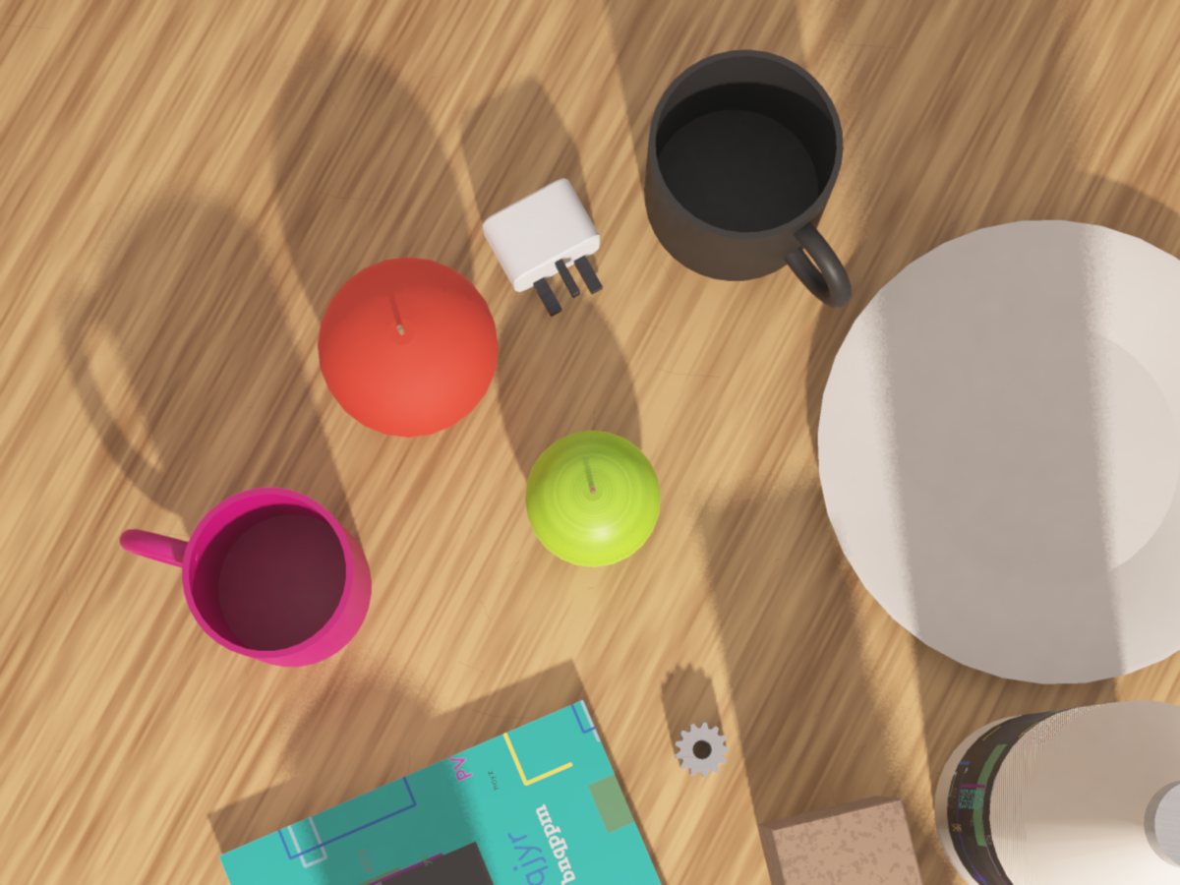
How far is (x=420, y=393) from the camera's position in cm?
105.5

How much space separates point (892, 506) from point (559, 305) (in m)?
0.183

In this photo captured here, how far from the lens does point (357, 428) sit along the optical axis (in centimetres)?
112.1

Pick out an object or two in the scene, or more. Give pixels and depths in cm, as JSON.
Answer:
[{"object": "mug", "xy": [268, 576], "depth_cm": 110.8}, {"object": "plate", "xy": [1017, 450], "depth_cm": 111.5}]

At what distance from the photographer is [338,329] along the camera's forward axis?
3.480 ft

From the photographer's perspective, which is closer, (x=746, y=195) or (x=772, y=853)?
(x=772, y=853)

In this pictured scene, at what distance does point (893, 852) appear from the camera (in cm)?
99.9

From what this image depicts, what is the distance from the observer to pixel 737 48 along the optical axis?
3.762ft

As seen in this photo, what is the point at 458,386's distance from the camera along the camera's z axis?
3.482ft

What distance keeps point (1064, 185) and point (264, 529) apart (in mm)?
415

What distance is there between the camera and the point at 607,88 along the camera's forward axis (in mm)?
1144

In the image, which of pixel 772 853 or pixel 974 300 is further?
pixel 974 300

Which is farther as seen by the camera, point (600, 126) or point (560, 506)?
point (600, 126)

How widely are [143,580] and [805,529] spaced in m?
0.312

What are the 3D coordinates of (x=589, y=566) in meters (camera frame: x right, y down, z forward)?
(0.000, 0.058, 1.112)

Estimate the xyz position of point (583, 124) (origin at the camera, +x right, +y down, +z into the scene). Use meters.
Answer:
(-0.003, -0.153, 1.142)

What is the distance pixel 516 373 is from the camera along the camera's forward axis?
112.5 cm

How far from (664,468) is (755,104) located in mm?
178
